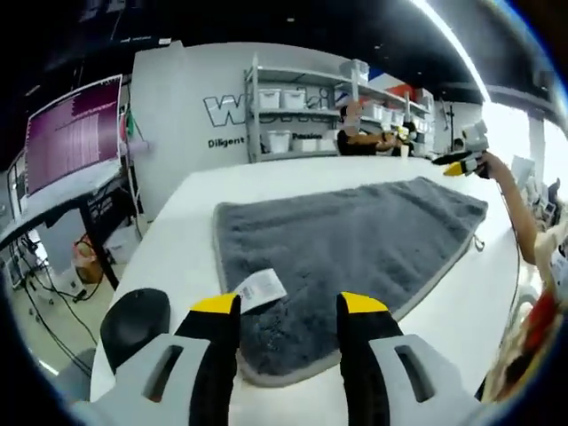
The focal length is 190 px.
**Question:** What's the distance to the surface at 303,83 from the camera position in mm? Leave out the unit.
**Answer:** 2566

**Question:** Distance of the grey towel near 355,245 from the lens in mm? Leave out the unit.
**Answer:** 222

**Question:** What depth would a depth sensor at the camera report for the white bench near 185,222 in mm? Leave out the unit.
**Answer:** 331

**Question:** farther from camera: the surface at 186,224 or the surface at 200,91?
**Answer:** surface at 200,91

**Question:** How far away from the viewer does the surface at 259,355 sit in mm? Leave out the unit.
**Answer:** 103

